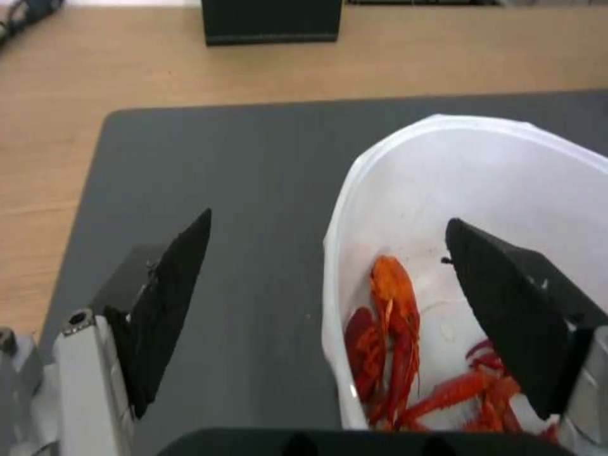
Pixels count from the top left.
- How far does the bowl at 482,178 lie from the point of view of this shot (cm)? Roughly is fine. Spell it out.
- Twenty-two centimetres.
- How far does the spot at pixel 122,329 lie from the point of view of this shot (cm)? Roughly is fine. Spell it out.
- Eight centimetres.
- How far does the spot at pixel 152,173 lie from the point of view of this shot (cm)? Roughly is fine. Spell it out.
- Thirty-two centimetres.
